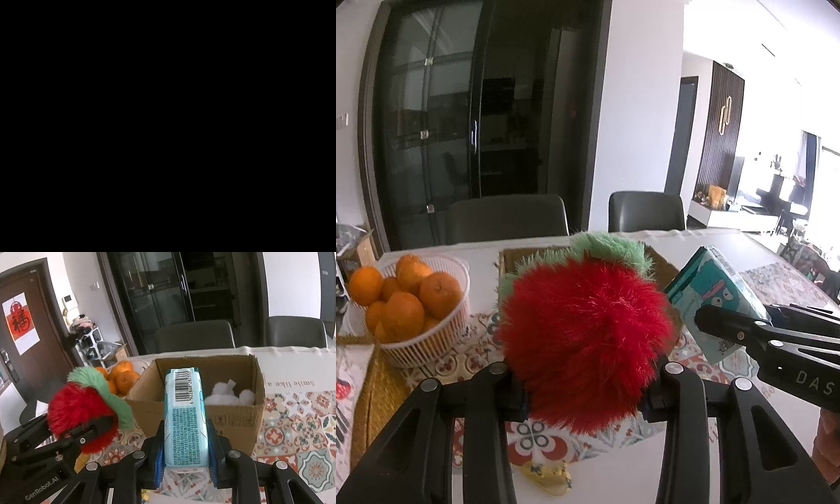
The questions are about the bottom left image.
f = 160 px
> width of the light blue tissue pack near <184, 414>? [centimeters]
2.5 cm
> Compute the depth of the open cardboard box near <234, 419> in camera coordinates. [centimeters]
21.7 cm
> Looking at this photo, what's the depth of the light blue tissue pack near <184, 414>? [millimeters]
94 mm
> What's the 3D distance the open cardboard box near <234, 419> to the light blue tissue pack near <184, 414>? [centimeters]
14.6 cm
